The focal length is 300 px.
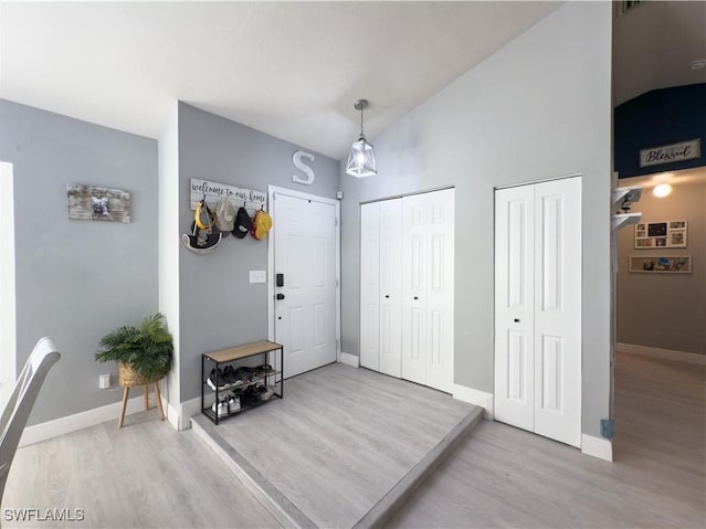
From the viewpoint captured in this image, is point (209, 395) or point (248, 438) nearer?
point (248, 438)

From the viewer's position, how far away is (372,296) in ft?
12.2

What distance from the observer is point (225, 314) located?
2.84 meters

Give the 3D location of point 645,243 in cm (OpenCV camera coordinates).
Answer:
(457, -32, 464)

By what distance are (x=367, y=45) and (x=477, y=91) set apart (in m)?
1.17

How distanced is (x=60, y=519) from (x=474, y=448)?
8.76ft

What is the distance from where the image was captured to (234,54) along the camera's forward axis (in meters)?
2.15

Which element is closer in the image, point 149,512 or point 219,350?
point 149,512

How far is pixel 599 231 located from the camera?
2.19 metres

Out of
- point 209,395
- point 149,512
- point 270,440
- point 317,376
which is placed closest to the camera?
point 149,512

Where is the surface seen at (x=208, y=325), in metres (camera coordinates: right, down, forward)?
(-1.33, 0.56, 2.71)

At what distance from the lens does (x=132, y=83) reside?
88.5 inches

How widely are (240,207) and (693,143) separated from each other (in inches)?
196

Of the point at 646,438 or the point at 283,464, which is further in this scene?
the point at 646,438

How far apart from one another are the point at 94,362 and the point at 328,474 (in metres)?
2.30

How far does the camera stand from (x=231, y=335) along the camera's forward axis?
289 centimetres

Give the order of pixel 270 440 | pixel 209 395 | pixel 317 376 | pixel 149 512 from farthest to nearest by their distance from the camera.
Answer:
pixel 317 376 > pixel 209 395 > pixel 270 440 > pixel 149 512

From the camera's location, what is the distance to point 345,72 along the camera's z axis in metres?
2.51

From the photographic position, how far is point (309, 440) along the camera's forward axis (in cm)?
229

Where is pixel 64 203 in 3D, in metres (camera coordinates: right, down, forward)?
(-2.42, -0.51, 2.48)

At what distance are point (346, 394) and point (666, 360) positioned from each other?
4.74 m

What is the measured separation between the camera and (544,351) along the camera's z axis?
2.46 meters

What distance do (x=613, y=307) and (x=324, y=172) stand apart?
3213mm
